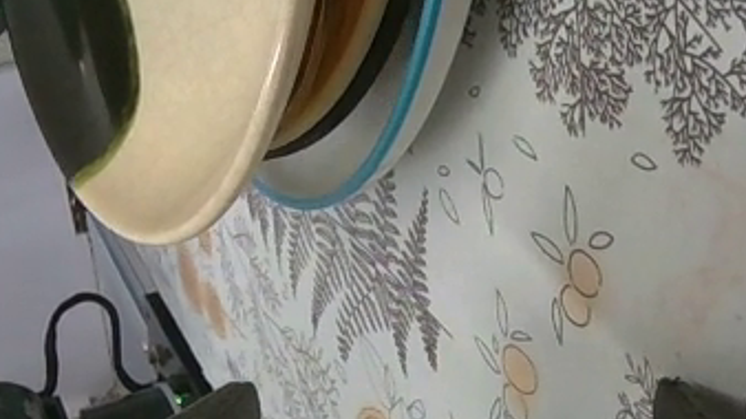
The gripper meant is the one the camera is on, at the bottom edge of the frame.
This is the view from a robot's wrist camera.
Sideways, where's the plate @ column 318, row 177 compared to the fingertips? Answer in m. Close to 0.034m to the left.
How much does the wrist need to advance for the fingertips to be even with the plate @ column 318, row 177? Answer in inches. Roughly 2.9in ahead of the tips.
